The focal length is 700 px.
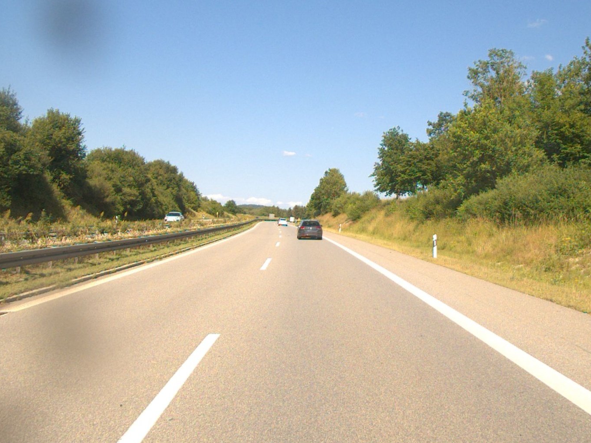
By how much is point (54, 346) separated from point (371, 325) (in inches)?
167

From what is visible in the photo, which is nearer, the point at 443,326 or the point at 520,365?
the point at 520,365

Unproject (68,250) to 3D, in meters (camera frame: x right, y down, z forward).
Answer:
(-5.63, 0.69, 17.71)

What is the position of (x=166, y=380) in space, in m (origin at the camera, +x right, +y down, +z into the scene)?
(-1.23, 1.44, 6.79)

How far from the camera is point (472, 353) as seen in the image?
26.0ft

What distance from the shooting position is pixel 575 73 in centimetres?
6444

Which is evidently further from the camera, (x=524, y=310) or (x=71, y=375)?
(x=524, y=310)

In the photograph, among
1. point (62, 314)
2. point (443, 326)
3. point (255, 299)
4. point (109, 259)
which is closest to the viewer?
point (443, 326)

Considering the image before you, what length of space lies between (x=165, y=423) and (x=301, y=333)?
13.4ft

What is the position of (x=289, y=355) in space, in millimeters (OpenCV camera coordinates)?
(-64, 1411, 7773)

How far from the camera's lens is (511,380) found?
665 cm

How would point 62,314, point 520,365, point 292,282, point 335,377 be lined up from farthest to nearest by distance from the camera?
point 292,282 → point 62,314 → point 520,365 → point 335,377

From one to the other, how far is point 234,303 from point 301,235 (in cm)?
3742

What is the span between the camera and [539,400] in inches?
230

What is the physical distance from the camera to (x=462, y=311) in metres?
11.5

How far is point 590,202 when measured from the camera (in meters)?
28.0

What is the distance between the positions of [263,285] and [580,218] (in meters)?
17.7

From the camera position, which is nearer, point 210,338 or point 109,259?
point 210,338

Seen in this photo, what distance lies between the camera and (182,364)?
7.29 metres

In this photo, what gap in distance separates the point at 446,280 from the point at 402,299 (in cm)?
443

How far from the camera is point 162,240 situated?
29.7 meters

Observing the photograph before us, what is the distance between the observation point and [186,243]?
1412 inches

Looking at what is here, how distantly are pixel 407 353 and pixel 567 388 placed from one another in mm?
2070
